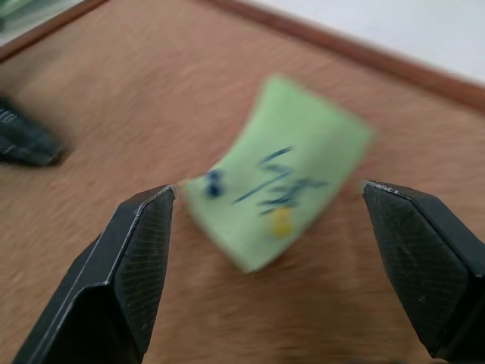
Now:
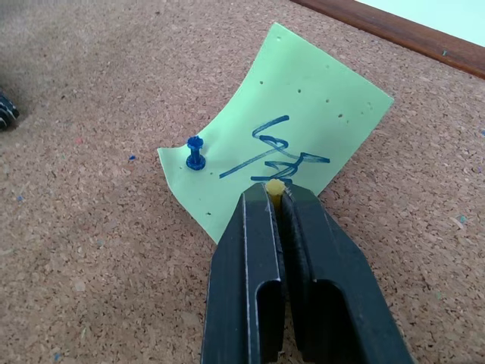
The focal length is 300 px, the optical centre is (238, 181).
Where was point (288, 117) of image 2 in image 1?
[289, 149]
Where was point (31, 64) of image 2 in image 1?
[69, 106]
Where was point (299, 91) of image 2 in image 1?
[296, 127]
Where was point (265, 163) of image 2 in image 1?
[272, 188]
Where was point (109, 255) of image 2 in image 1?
hidden
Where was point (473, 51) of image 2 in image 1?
[453, 81]
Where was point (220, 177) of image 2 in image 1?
[235, 202]
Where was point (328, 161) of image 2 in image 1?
[326, 184]
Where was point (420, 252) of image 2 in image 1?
hidden
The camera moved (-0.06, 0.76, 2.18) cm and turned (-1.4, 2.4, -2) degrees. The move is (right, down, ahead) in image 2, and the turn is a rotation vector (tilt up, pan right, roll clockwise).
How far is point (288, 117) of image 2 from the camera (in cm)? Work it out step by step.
In image 1: (289, 149)
Lens distortion: small
With the camera's turn undone = (289, 149) rotated by (1.4, -2.4, 2) degrees = (277, 143)
Disparity in y = 143 − 117 = 26 px
Pixels from centre = 143 − 181 = -38 px
Depth = (focal length × move down − pixels from centre × move ahead) ÷ disparity = (300 × 0.76 − (-38) × 2.18) ÷ 26 = (228 − (-82.84)) ÷ 26 = 310.84 ÷ 26 = 12.0 cm
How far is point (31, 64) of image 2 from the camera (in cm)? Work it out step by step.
In image 1: (69, 106)
Lens distortion: small
With the camera's turn undone = (69, 106) rotated by (1.4, -2.4, 2) degrees = (54, 90)
Disparity in y = 90 − 64 = 26 px
Pixels from centre = 90 − 181 = -91 px
Depth = (focal length × move down − pixels from centre × move ahead) ÷ disparity = (300 × 0.76 − (-91) × 2.18) ÷ 26 = (228 − (-198.38)) ÷ 26 = 426.38 ÷ 26 = 16.4 cm
